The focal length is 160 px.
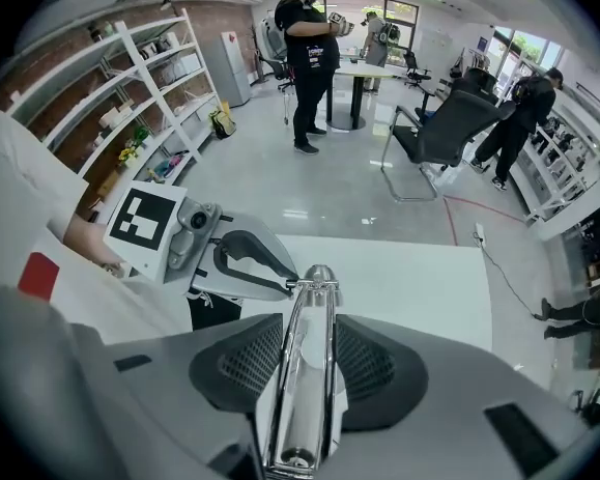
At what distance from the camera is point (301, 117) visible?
1.33 m

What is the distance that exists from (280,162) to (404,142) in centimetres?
122.1

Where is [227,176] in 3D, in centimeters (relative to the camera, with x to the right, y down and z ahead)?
(-82.0, -70.5, 161.6)

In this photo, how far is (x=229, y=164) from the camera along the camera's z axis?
67.22 inches

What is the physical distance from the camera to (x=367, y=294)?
1.065 ft

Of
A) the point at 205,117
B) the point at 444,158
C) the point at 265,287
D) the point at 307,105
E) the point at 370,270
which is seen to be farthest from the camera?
the point at 205,117

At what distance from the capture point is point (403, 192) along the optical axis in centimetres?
128.6

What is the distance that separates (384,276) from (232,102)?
3.71 meters

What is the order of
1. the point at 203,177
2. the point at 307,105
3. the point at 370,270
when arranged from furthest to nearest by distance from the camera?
the point at 203,177 → the point at 307,105 → the point at 370,270

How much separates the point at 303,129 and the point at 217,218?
1.69m

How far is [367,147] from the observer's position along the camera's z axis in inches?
62.13

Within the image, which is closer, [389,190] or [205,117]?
[389,190]

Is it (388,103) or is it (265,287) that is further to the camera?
(388,103)

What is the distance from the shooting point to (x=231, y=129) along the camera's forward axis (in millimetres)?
1947

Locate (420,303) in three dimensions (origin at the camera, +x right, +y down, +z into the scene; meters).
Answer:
(0.275, 0.148, 0.292)

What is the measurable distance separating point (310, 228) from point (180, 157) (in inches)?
75.42

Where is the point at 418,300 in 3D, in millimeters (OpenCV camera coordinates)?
(271, 141, 296)

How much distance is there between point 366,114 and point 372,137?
0.69 meters

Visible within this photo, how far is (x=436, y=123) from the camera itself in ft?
2.06

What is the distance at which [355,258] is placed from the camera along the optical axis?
14.09 inches

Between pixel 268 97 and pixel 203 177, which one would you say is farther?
pixel 268 97

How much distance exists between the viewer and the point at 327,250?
37.5cm
